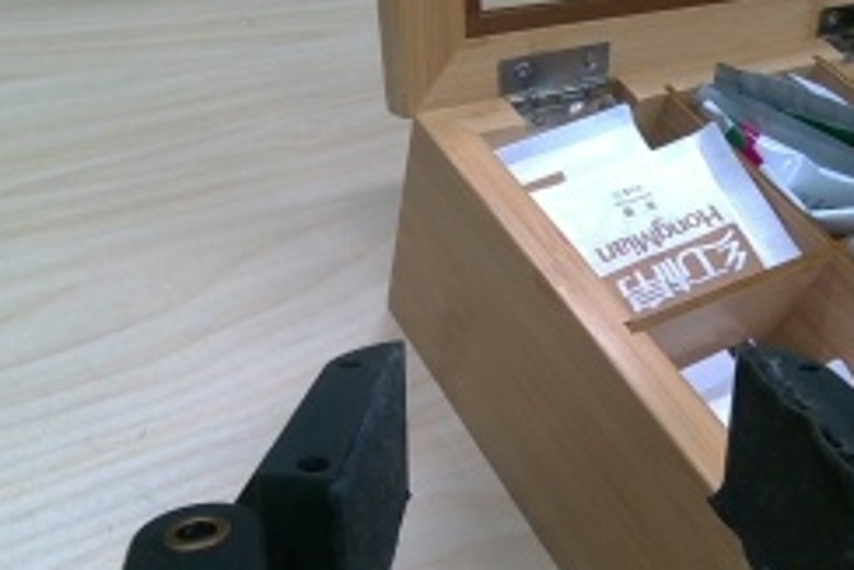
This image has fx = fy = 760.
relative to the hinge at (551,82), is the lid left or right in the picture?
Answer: right
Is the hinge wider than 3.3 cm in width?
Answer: no
